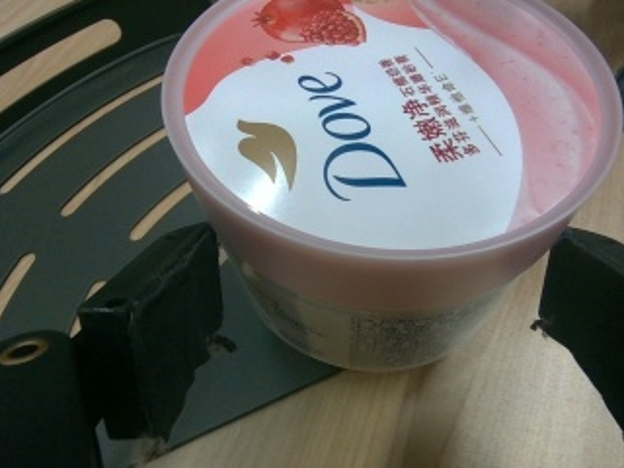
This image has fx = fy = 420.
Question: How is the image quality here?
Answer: Slightly soft and grainy, with dim lighting

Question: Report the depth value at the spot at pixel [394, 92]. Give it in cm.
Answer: 7.7 centimeters

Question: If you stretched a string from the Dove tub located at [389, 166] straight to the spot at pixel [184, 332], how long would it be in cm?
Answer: 4.7 centimeters

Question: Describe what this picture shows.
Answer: A pink Dove tub sits between two black gripper fingers, with a dark slotted plate beside it on a light wooden surface.

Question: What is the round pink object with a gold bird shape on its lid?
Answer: It is a tub of a Dove product.

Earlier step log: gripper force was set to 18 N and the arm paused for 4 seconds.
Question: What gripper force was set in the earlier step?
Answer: The gripper force was set to 18 N.

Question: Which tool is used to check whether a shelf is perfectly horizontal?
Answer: A spirit level

